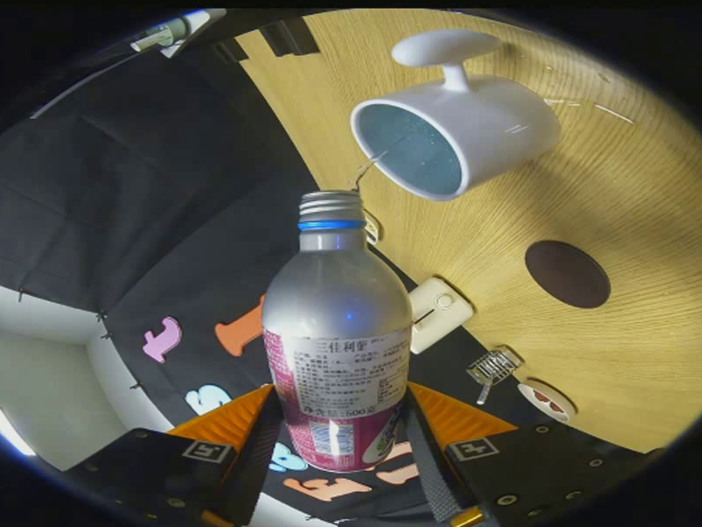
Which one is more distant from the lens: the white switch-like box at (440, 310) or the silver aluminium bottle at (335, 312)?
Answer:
The white switch-like box
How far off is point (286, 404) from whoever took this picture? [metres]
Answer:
0.112 metres
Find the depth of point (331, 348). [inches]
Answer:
3.8 inches
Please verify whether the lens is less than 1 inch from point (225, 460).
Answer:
No
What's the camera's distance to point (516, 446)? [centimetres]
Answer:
6.2 centimetres
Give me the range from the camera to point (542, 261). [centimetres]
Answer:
22.7 centimetres
